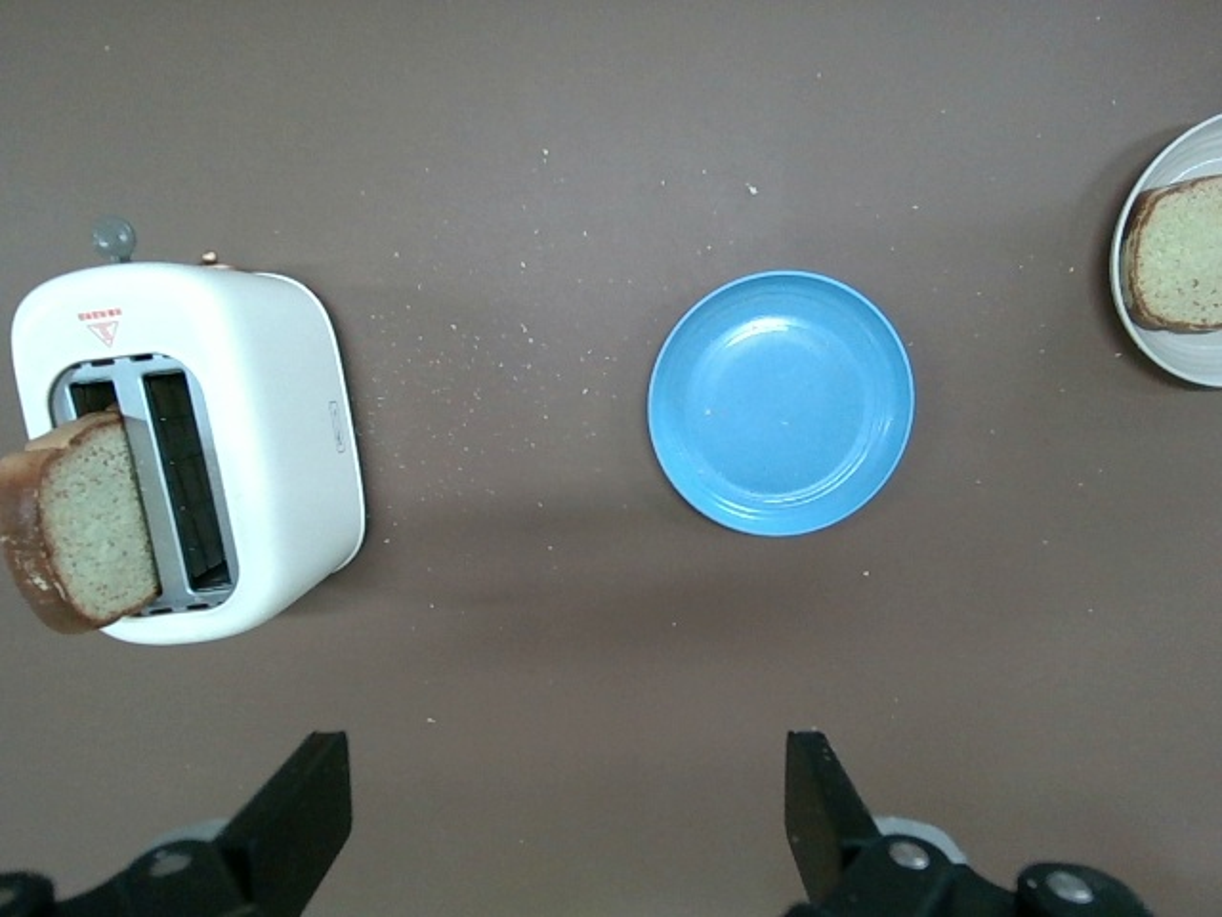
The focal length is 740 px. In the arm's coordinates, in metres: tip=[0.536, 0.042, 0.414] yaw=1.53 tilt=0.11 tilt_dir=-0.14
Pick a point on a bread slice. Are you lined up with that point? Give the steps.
Bread slice: pixel (73, 530)
Where the gripper would land: (609, 439)
Error right in the picture ≈ -0.265 m
Error up in the picture ≈ -0.005 m
Picture right, in the arm's axes = (cos(yaw), sin(yaw)) = (cos(1.53), sin(1.53)) = (0.041, 0.999)
Picture up, in the arm's axes = (-sin(yaw), cos(yaw)) = (-0.999, 0.041)
Move = error right × picture right + error up × picture up = -0.265 × (0.041, 0.999) + (-0.005) × (-0.999, 0.041) = (-0.006, -0.265) m
Target = tip + move = (0.536, 0.042) + (-0.006, -0.265) = (0.530, -0.223) m
Distance to move = √((-0.006)² + (-0.265)²) = 0.265 m
Lined up (within 0.02 m)? 0.265 ≥ 0.02, so no
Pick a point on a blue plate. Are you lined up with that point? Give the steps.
Blue plate: pixel (783, 400)
Where the gripper would land: (609, 439)
Error right in the picture ≈ 0.134 m
Error up in the picture ≈ 0.027 m
Picture right, in the arm's axes = (cos(yaw), sin(yaw)) = (cos(1.53), sin(1.53)) = (0.041, 0.999)
Picture up, in the arm's axes = (-sin(yaw), cos(yaw)) = (-0.999, 0.041)
Move = error right × picture right + error up × picture up = 0.134 × (0.041, 0.999) + 0.027 × (-0.999, 0.041) = (-0.021, 0.135) m
Target = tip + move = (0.536, 0.042) + (-0.021, 0.135) = (0.515, 0.177) m
Distance to move = √((-0.021)² + 0.135²) = 0.137 m
Lined up (within 0.02 m)? 0.137 ≥ 0.02, so no
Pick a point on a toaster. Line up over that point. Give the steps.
Toaster: pixel (214, 358)
Where the gripper would land: (609, 439)
Error right in the picture ≈ -0.213 m
Error up in the picture ≈ 0.076 m
Picture right, in the arm's axes = (cos(yaw), sin(yaw)) = (cos(1.53), sin(1.53)) = (0.041, 0.999)
Picture up, in the arm's axes = (-sin(yaw), cos(yaw)) = (-0.999, 0.041)
Move = error right × picture right + error up × picture up = -0.213 × (0.041, 0.999) + 0.076 × (-0.999, 0.041) = (-0.085, -0.210) m
Target = tip + move = (0.536, 0.042) + (-0.085, -0.210) = (0.451, -0.168) m
Distance to move = √((-0.085)² + (-0.210)²) = 0.227 m
Already lined up (within 0.02 m)? 0.227 ≥ 0.02, so no
